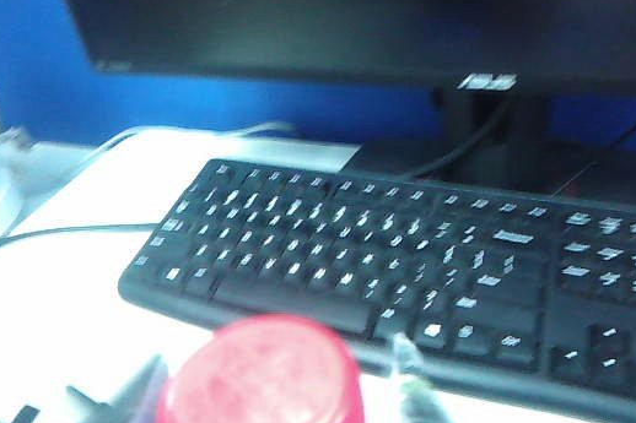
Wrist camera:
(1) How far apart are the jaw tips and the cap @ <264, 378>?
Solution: Approx. 0.014 m
